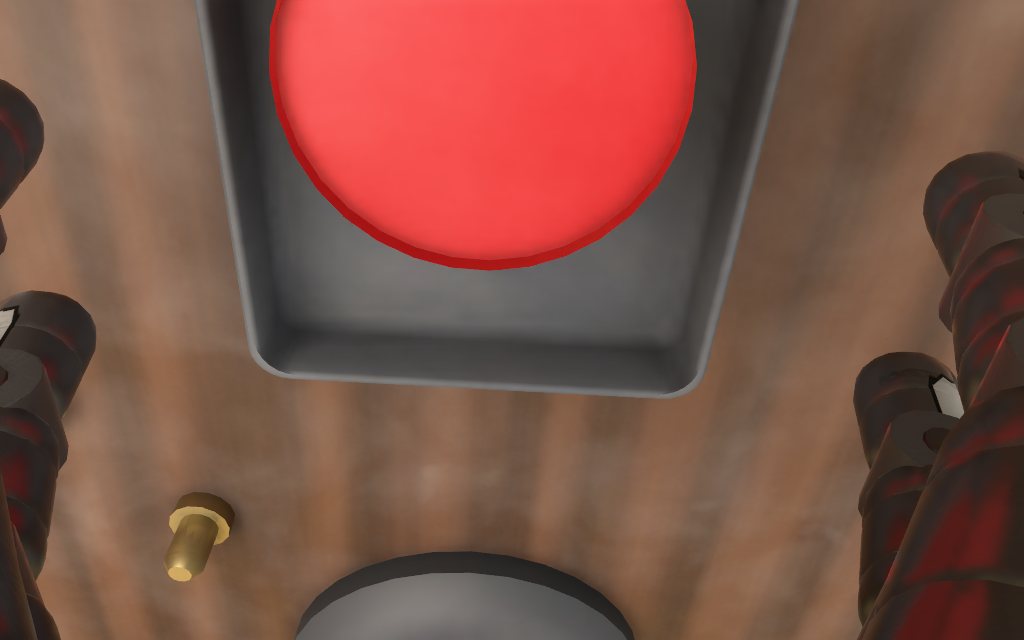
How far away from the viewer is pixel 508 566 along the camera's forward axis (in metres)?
0.32

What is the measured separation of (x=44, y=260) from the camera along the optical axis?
0.25m

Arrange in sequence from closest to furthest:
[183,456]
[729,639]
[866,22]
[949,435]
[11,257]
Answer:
1. [949,435]
2. [866,22]
3. [11,257]
4. [183,456]
5. [729,639]

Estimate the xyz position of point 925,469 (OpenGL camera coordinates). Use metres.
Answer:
(0.059, -0.021, -0.118)

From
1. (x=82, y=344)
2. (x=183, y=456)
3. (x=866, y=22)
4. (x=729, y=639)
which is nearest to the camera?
(x=82, y=344)

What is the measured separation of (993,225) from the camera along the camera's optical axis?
0.333 feet

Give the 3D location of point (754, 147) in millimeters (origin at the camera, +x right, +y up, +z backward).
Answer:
(53, 38, -181)

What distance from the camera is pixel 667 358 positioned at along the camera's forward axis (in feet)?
0.77

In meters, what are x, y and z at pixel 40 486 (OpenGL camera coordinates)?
(-0.062, -0.022, -0.110)

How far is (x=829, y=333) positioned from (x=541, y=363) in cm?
9.6

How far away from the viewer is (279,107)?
149mm

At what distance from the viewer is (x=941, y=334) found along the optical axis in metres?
0.26

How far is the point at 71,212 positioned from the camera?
0.779ft

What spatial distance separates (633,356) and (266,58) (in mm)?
123

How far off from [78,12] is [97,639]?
274 millimetres

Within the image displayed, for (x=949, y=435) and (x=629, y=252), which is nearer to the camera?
(x=949, y=435)

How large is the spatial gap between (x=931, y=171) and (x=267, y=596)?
0.29m

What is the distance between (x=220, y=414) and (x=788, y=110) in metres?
0.20

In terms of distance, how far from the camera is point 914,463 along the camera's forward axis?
4.69 inches

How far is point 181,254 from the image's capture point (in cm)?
24.5

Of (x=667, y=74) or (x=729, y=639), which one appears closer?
(x=667, y=74)

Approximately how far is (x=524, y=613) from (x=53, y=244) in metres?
0.20
